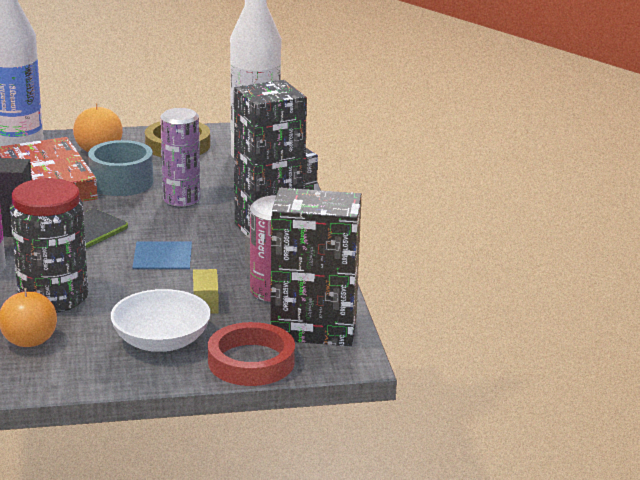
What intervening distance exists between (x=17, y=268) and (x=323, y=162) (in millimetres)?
1985

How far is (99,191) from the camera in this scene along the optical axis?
1.980m

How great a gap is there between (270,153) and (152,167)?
0.272 m

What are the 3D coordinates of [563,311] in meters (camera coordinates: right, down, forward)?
(0.521, 0.153, 2.934)

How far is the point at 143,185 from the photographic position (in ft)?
6.509

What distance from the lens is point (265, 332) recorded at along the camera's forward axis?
63.39 inches

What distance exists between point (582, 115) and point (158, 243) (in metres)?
2.337

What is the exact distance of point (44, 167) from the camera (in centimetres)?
197.6

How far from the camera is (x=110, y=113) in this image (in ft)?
6.832

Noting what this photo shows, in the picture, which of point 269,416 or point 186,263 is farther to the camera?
point 269,416

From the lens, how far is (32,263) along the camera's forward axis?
5.379ft

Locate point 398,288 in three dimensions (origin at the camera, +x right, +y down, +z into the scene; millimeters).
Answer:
(172, 106, 3006)

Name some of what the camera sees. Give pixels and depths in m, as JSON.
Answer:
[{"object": "box", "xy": [315, 264], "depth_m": 1.578}, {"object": "tile", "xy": [162, 255], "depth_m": 1.810}]

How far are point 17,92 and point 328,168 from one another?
1610 mm

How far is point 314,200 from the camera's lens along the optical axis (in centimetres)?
158.0

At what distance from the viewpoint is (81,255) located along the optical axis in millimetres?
1665

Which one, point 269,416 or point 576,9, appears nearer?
point 269,416

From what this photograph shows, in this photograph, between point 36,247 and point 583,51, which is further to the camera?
point 583,51
